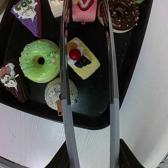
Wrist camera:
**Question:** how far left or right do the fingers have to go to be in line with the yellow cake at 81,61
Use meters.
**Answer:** I'd say 0.014 metres to the left.

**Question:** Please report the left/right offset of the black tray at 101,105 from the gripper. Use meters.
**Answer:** Roughly 0.013 metres to the right.

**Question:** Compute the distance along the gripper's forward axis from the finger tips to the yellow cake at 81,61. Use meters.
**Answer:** Roughly 0.081 metres ahead of the tips.

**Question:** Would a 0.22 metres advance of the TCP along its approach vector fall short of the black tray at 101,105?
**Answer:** no

